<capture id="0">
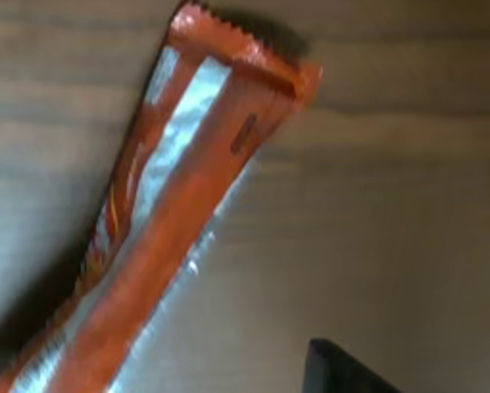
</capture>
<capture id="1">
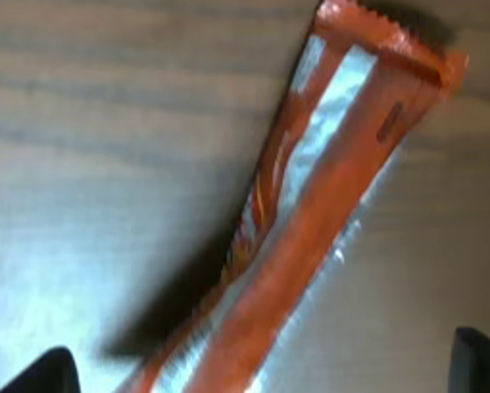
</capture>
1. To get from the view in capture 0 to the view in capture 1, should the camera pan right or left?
Left
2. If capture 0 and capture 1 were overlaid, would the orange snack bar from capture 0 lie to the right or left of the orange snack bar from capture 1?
Left
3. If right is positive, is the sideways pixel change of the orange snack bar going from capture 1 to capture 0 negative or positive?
Negative
